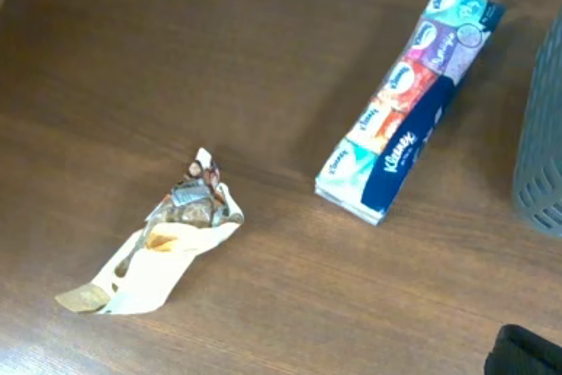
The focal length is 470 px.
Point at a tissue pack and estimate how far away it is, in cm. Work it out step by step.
Location: (408, 101)
Edge pixels: (382, 83), (439, 117)
Size in pixels = sqrt((439 - 382)^2 + (117 - 83)^2) = 66 px
Physical size ≈ 6.6 cm
Distance from the camera = focal length * physical size / size in pixels = 470 * 6.6 / 66 = 47.0 cm
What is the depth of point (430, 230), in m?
0.485
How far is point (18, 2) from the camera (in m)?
0.655
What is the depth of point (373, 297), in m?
0.471
